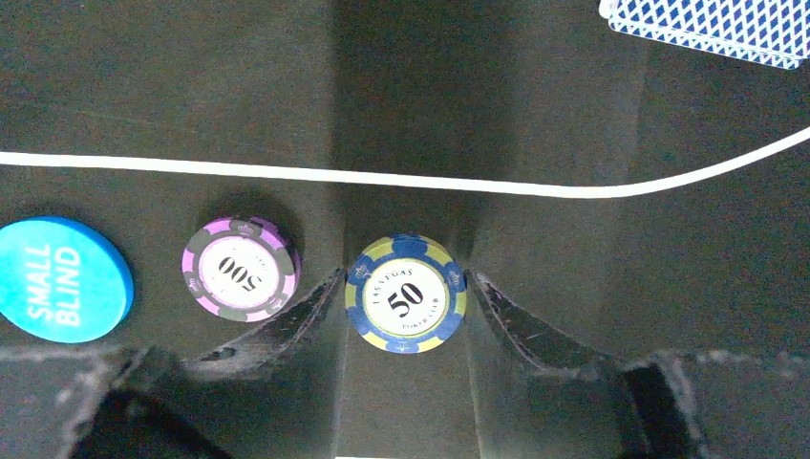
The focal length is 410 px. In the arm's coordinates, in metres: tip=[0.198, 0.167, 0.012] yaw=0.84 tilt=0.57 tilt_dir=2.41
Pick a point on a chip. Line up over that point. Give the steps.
Chip: pixel (406, 286)
Where the gripper would land: (406, 279)
Gap right in the picture ≈ 0.001 m
Gap up in the picture ≈ 0.005 m
Picture right, in the arm's axes = (cos(yaw), sin(yaw)) = (cos(0.84), sin(0.84)) = (0.667, 0.745)
Picture up, in the arm's axes = (-sin(yaw), cos(yaw)) = (-0.745, 0.667)
Move = gap right × picture right + gap up × picture up = 0.001 × (0.667, 0.745) + 0.005 × (-0.745, 0.667) = (-0.003, 0.004) m
Target = tip + move = (0.198, 0.167) + (-0.003, 0.004) = (0.195, 0.171) m
Length of the move = √((-0.003)² + 0.004²) = 0.005 m
Lined up to begin with (within 0.02 m)? 0.005 < 0.02, so yes
